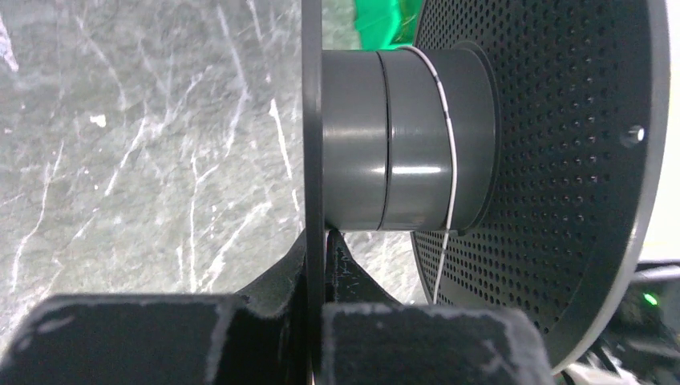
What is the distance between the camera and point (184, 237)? The depth is 36.9cm.
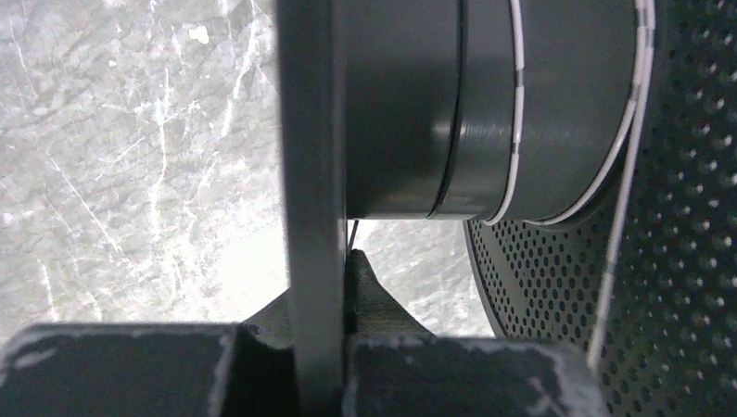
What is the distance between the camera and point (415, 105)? The depth is 8.8cm.
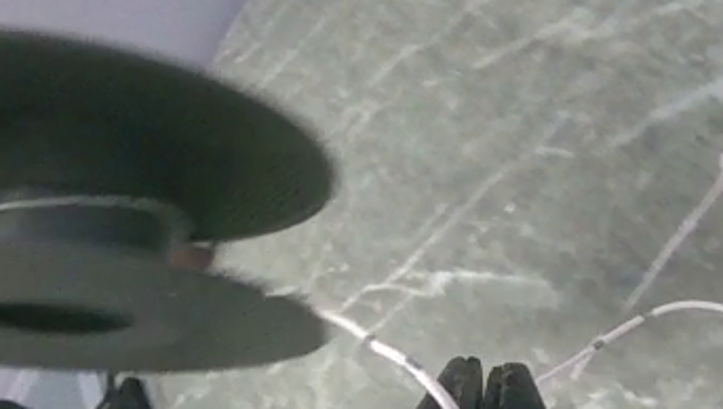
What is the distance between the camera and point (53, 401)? The depth is 89.6cm.
